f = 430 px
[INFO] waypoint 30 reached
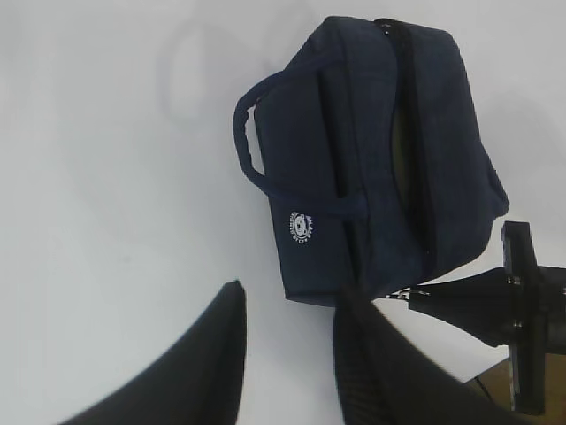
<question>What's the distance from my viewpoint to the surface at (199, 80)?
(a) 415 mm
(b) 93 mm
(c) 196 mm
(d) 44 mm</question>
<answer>(a)</answer>
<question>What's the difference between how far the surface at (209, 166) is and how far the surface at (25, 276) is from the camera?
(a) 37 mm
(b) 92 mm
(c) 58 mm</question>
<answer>(c)</answer>
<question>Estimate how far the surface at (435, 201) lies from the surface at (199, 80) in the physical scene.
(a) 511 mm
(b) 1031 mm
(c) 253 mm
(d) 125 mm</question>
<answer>(c)</answer>
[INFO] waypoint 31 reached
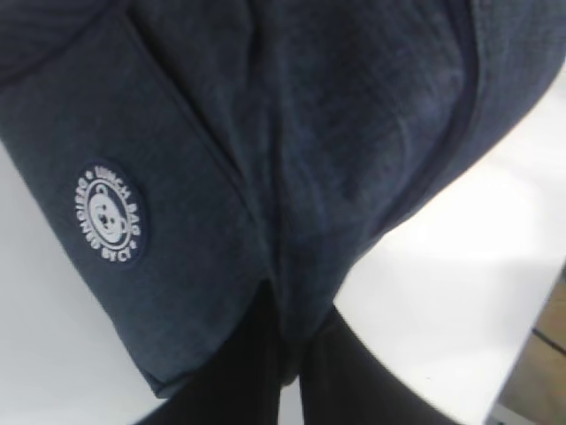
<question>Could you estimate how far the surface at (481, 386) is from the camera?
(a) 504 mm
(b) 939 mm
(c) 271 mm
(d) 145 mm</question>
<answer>(c)</answer>
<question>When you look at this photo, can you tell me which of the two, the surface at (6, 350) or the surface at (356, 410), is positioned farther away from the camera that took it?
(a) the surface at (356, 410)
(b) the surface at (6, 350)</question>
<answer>(b)</answer>
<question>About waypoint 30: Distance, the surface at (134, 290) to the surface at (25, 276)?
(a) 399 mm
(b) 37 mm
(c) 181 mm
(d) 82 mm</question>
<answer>(d)</answer>
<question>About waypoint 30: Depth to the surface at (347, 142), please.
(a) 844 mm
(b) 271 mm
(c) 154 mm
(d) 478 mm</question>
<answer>(b)</answer>
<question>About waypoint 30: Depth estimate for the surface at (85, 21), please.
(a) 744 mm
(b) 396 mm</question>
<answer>(b)</answer>
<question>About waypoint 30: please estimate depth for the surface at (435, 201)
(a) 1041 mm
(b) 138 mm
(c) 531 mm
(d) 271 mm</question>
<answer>(d)</answer>
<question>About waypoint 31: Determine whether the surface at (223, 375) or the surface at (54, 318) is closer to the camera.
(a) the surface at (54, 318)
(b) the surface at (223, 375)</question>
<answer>(b)</answer>
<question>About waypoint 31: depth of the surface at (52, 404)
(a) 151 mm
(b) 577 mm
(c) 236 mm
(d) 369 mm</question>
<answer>(a)</answer>
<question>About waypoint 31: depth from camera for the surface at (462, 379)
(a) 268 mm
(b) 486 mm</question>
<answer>(a)</answer>
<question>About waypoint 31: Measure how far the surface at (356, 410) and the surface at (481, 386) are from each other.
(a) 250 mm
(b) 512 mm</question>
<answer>(a)</answer>
